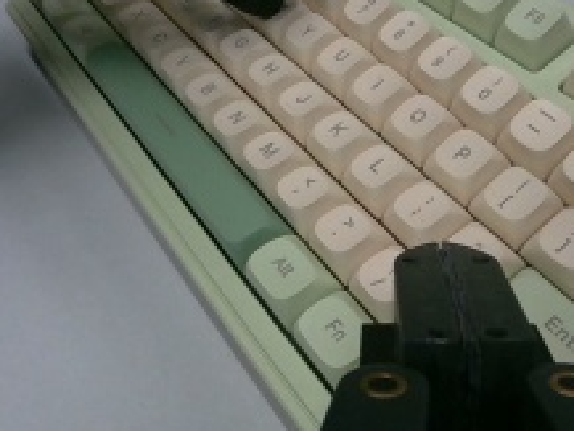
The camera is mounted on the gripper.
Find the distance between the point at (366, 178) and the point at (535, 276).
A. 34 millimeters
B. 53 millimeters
B. 53 millimeters
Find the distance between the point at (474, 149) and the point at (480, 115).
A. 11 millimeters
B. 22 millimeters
A. 11 millimeters
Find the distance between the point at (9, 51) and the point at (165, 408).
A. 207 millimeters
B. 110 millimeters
A. 207 millimeters
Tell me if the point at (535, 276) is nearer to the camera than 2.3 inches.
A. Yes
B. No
B. No
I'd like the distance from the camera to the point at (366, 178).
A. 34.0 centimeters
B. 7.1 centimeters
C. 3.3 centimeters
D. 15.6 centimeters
D. 15.6 centimeters
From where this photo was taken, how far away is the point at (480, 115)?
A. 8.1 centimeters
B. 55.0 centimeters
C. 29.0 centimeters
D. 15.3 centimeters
D. 15.3 centimeters
